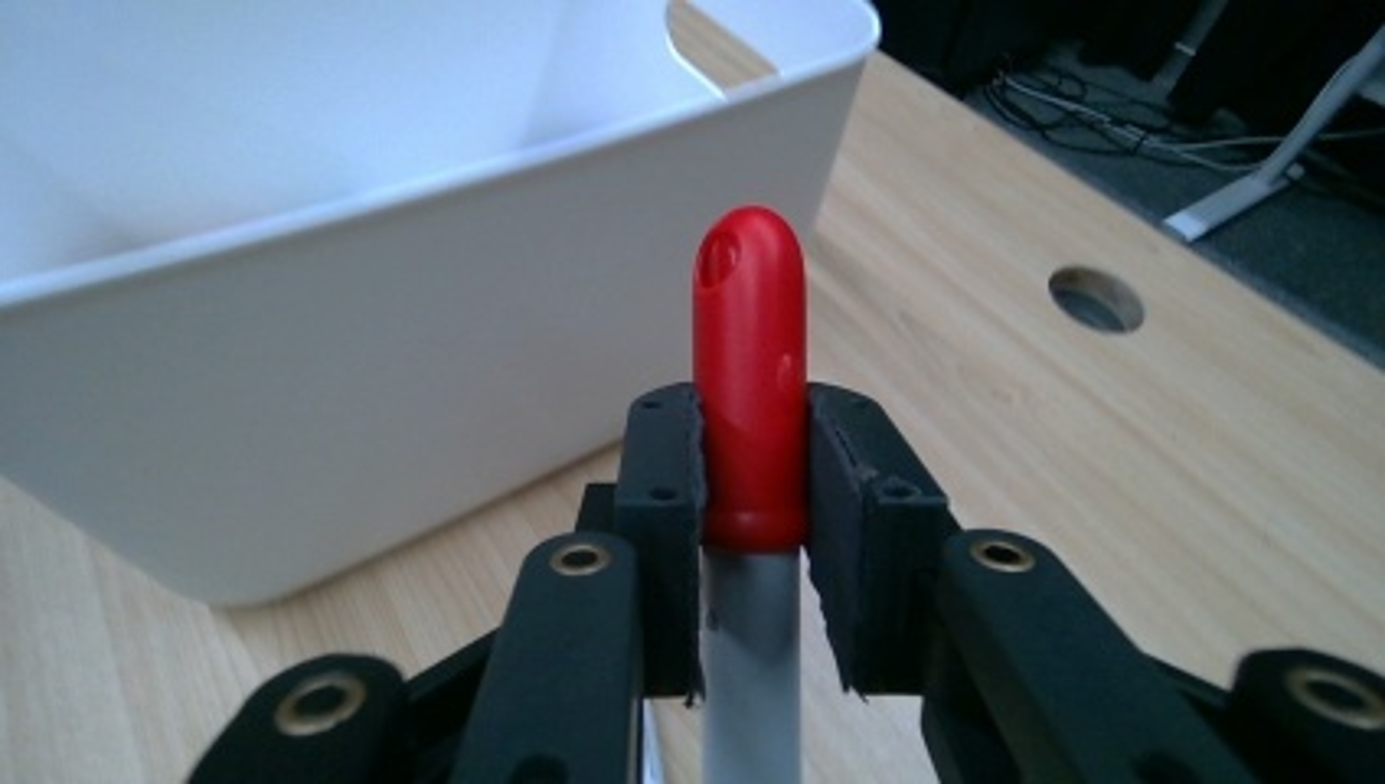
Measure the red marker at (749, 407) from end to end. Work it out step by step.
Real size ≈ 4.6 cm
Opposite edges: (749, 207), (749, 550)
Size in the image = 550 - 207 = 343 px
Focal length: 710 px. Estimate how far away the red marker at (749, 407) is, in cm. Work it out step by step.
Depth = focal length · real size / size in the image = 710 · 4.6 / 343 = 9.5 cm
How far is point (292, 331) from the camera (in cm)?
15.0
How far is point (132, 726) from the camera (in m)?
0.209
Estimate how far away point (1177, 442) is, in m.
0.313
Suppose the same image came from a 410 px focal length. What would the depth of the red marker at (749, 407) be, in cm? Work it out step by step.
Depth = focal length · real size / size in the image = 410 · 4.6 / 343 = 5.5 cm
